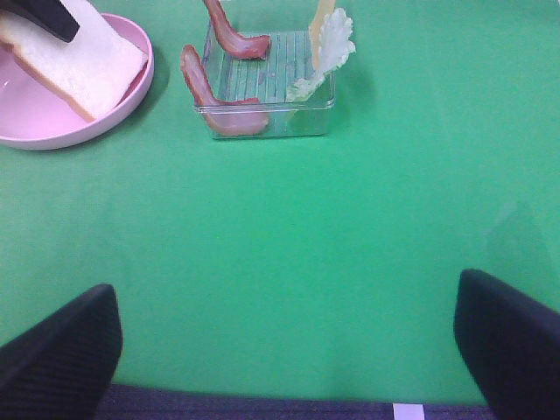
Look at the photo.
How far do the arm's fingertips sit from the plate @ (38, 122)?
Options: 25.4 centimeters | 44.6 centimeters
44.6 centimeters
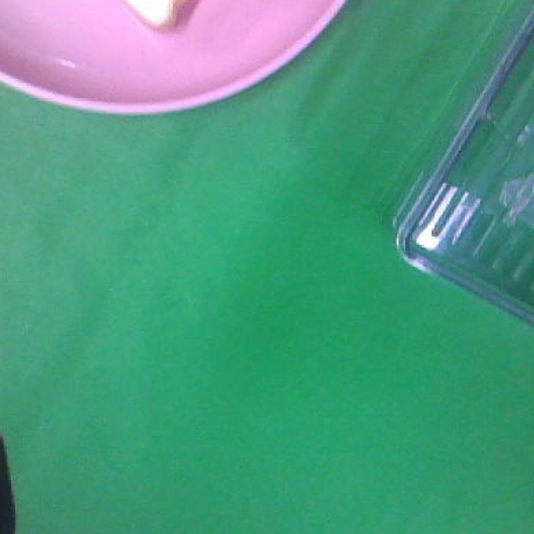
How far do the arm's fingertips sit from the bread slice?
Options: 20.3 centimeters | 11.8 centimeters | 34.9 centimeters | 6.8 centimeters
20.3 centimeters
